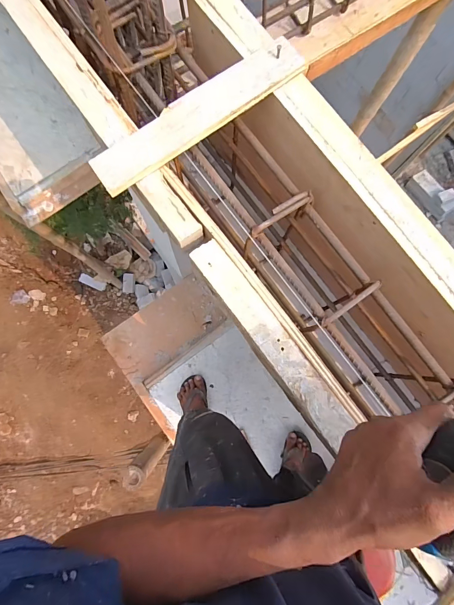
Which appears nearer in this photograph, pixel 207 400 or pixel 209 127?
pixel 209 127

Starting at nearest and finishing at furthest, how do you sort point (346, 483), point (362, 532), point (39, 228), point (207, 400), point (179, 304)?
point (362, 532), point (346, 483), point (207, 400), point (179, 304), point (39, 228)

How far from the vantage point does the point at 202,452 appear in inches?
23.57

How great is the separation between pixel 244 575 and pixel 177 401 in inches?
39.89

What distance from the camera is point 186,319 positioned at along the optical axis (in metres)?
1.331

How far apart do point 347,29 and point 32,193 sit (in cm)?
123.2

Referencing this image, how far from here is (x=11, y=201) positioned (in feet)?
4.404

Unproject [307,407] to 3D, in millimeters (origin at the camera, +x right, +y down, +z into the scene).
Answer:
(90, 117, 366)

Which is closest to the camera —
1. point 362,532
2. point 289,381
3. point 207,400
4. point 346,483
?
point 362,532

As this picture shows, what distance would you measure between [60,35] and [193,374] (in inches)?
40.37

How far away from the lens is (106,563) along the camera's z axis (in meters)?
0.223

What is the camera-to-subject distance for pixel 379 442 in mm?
234

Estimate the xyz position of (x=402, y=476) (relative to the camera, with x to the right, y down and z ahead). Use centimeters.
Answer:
(11.3, 11.2, 21.1)

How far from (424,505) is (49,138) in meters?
1.645

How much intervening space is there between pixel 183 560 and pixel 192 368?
1.016 m

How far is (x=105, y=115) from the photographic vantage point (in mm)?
409

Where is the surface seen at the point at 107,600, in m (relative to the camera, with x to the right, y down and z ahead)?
(-0.077, 0.192, 0.211)

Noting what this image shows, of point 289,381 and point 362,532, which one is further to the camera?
point 289,381

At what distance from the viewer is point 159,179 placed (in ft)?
1.312

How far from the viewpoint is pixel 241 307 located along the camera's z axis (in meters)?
0.384

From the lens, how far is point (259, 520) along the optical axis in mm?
244

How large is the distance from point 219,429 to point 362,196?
0.558 m
